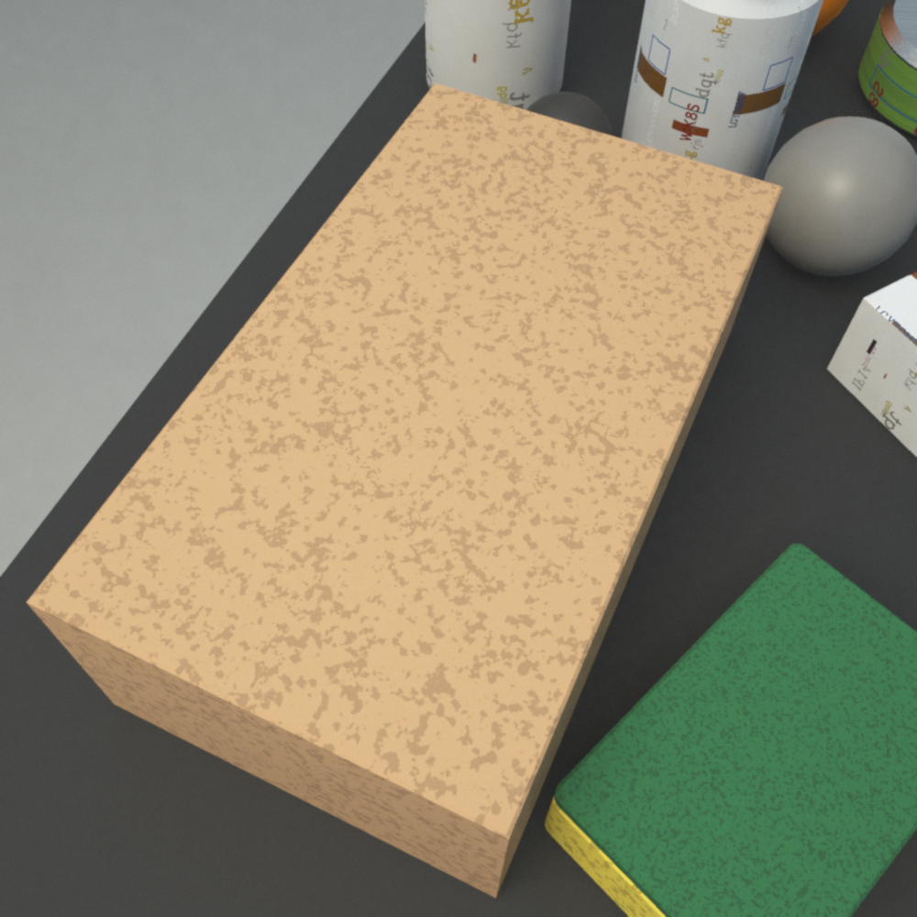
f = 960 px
The estimated depth of the ball located at (x=843, y=196) from the camera is 32.9 centimetres.
Ranking the box located at (x=422, y=476) and the spot at pixel (x=51, y=151) by depth, the farther comes out as the spot at pixel (x=51, y=151).
Of the two, the spot at pixel (x=0, y=529) and the spot at pixel (x=618, y=705), the farther is the spot at pixel (x=0, y=529).
Relative to the camera, the spot at pixel (x=811, y=563) sits at a depth of 26.5 centimetres.
